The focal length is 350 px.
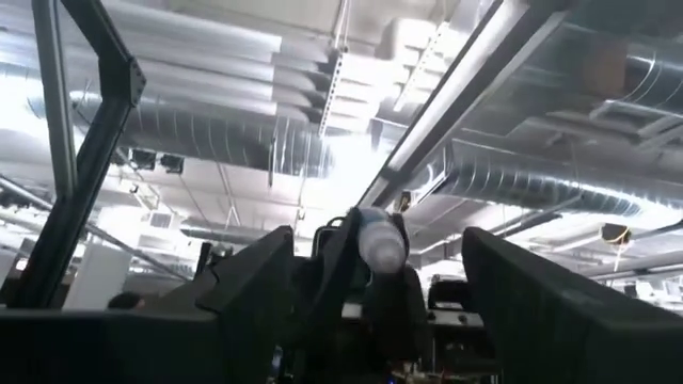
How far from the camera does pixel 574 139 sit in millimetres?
2400

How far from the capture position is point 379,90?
217.7 centimetres

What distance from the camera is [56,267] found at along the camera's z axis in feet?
1.446

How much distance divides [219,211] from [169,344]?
430.0 centimetres

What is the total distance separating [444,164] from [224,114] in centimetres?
152.5

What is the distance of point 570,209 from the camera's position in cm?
261.7

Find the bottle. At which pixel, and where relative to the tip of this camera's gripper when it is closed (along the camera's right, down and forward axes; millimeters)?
(381, 240), offset (6, 1, 29)

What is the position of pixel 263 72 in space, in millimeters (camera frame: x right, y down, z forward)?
(-459, -725, 2096)

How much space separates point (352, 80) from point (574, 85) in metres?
1.215

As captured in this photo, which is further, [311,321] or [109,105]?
[109,105]

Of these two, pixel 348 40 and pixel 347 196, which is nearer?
pixel 348 40

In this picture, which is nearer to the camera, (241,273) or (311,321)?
(241,273)

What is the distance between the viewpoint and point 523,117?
2.099 m

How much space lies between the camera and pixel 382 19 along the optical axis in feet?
5.922

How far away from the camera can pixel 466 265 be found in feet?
0.333

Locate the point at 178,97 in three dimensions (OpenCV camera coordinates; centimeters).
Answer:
(-105.3, -61.9, 227.0)

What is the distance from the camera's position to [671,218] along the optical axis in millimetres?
2679

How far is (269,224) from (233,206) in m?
0.551
